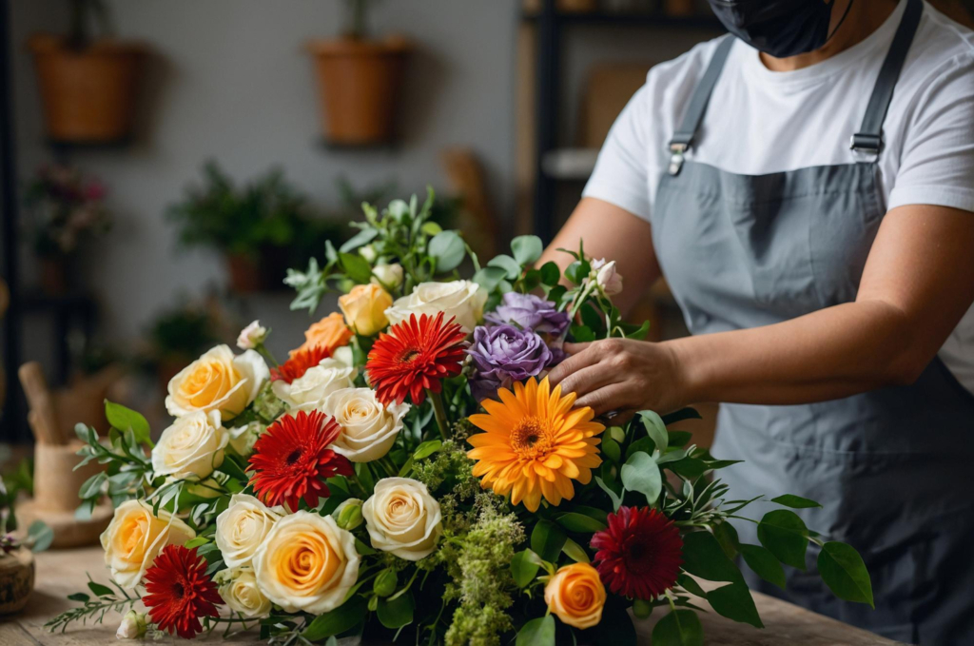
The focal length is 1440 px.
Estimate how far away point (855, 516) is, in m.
1.887
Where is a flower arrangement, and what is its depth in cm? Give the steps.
Position in the image: (65, 209)
Endpoints: (61, 256), (68, 166)
Apparent size = sqrt((68 - 61)^2 + (256 - 166)^2) = 90 px
Actual size: about 19.4 cm
Depth = focal length * actual size / apparent size = 1440 * 19.4 / 90 = 310.4 cm
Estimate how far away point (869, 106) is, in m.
1.856
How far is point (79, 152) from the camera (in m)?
3.183
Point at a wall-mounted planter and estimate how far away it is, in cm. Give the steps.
Position in the image: (87, 88)
Endpoints: (43, 34), (127, 137)
Apparent size = sqrt((127 - 43)^2 + (137 - 34)^2) = 133 px
Actual size: about 28.6 cm
Depth = focal length * actual size / apparent size = 1440 * 28.6 / 133 = 309.7 cm
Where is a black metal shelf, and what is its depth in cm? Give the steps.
Position in the image: (631, 19)
Endpoints: (521, 15), (722, 26)
Apparent size = sqrt((722 - 521)^2 + (26 - 15)^2) = 201 px
Actual size: about 43.5 cm
Depth = focal length * actual size / apparent size = 1440 * 43.5 / 201 = 311.6 cm
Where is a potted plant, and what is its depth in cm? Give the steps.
Position in the image: (250, 226)
Endpoints: (170, 206), (321, 247)
Apparent size = sqrt((321 - 170)^2 + (247 - 206)^2) = 156 px
Actual size: about 33.9 cm
Depth = focal length * actual size / apparent size = 1440 * 33.9 / 156 = 312.9 cm
